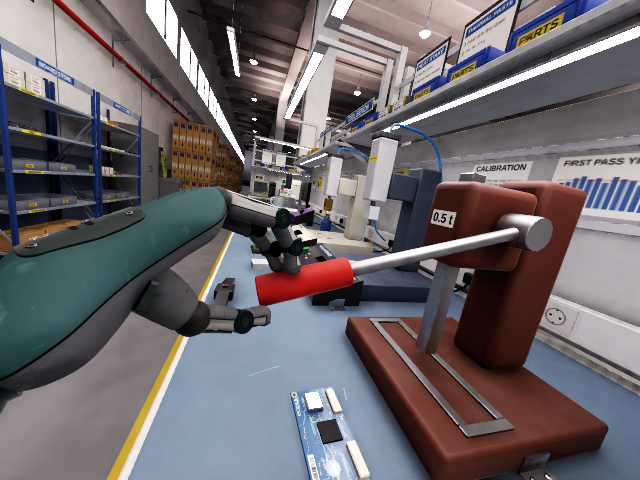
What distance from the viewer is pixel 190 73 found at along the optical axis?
8.275 meters

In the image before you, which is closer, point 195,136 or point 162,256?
point 162,256

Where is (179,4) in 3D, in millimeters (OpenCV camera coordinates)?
(-4059, -6803, 6831)

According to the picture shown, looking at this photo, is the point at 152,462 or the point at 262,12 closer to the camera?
the point at 152,462

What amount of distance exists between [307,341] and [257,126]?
97.019ft

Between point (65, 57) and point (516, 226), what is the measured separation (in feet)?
17.207

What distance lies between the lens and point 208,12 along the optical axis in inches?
360.39

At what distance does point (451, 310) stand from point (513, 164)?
1.572ft

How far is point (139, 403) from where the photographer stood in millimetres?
1147

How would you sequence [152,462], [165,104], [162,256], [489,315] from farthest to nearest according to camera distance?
1. [165,104]
2. [489,315]
3. [152,462]
4. [162,256]

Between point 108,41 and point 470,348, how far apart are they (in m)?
6.308

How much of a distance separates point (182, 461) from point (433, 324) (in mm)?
329

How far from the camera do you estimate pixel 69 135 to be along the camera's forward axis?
11.036 ft

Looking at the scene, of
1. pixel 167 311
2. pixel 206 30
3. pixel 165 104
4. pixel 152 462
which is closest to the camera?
pixel 167 311

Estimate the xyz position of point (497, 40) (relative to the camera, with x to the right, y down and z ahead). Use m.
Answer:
(0.603, -0.678, 0.803)

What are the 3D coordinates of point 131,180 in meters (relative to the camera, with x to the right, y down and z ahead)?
(-3.620, -1.143, 4.541)

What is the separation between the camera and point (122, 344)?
4.917 ft

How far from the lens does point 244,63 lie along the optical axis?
12.702 m

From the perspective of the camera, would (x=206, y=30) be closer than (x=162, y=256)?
No

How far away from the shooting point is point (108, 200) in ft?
11.632

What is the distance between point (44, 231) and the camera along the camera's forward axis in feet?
8.281

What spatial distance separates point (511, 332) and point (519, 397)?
0.084 metres

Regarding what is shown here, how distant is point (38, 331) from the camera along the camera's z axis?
0.071m
